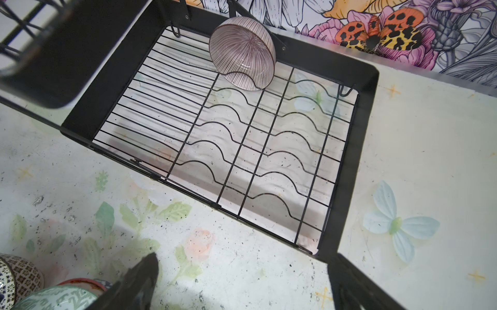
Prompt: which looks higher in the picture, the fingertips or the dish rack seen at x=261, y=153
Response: The dish rack seen at x=261, y=153.

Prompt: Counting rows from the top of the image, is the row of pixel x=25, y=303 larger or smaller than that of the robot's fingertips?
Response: Larger.

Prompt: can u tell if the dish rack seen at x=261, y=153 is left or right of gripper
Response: right

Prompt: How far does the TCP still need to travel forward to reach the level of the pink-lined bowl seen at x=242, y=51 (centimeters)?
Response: 29.9

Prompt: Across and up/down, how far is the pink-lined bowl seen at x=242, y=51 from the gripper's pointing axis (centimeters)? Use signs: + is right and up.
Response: [0.2, 11.7]

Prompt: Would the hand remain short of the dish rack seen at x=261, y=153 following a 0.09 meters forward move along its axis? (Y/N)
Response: Y.

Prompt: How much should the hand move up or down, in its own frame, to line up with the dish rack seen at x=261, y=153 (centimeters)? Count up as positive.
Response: -2.9

